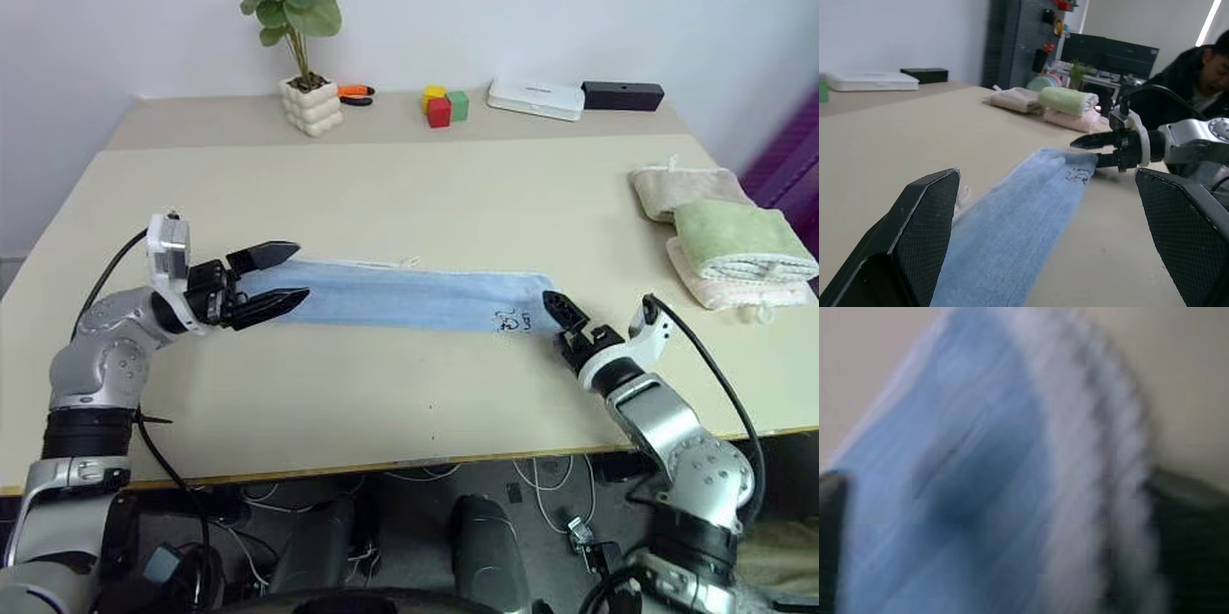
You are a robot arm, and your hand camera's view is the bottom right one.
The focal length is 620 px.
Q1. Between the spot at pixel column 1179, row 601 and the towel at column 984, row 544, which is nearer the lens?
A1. spot at pixel column 1179, row 601

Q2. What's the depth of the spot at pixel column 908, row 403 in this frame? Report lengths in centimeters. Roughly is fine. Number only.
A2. 14

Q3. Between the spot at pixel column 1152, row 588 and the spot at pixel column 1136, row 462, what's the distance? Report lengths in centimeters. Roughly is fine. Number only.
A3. 2

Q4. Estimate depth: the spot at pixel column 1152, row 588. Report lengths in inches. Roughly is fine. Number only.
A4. 3

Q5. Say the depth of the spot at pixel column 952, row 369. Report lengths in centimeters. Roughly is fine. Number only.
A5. 12

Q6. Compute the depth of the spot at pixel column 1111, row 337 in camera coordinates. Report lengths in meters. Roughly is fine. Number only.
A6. 0.10

